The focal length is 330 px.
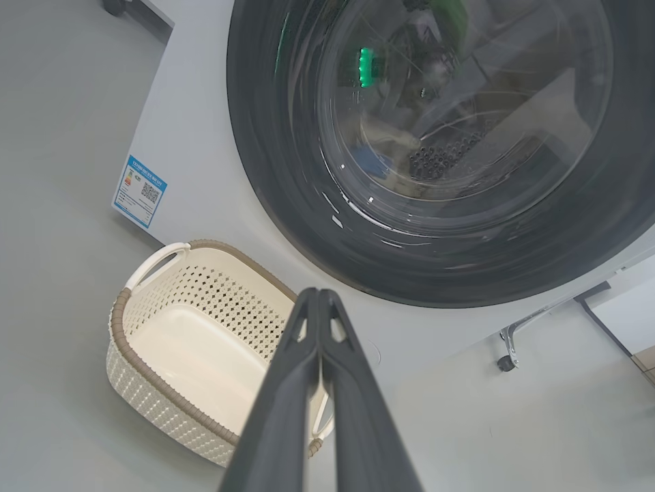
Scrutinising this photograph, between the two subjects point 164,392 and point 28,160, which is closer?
point 164,392

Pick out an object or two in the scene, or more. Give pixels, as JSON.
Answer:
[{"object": "basket", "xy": [150, 362]}]

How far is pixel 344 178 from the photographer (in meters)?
0.410

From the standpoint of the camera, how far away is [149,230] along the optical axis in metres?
0.496

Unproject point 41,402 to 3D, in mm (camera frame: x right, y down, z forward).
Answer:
(-318, 174, 336)

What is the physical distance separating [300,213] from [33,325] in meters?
0.354

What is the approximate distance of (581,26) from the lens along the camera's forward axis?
0.999 feet

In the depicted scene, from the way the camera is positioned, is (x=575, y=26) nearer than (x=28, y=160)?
Yes

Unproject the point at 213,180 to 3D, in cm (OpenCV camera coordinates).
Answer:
(-15.0, -8.6, 43.5)

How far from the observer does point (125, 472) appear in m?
0.350

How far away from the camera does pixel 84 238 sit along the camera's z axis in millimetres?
485

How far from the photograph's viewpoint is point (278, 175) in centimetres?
38.0

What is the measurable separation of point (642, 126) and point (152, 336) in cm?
60.6

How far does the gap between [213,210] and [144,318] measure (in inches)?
7.07

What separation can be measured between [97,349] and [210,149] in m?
0.296

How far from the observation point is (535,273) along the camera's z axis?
0.367 meters

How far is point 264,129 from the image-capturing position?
356mm
